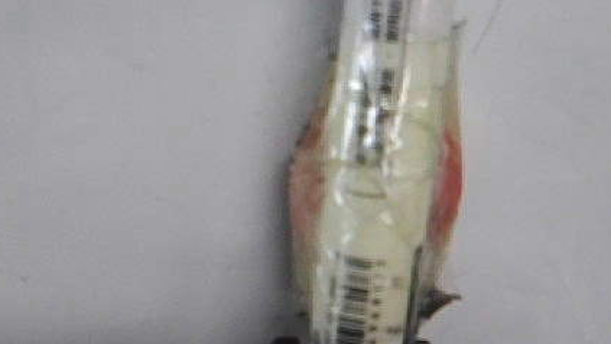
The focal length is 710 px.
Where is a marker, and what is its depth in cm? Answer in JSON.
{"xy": [387, 162], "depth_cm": 9.0}
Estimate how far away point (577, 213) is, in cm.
13.2
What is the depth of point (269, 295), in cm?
12.5
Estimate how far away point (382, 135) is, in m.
0.090
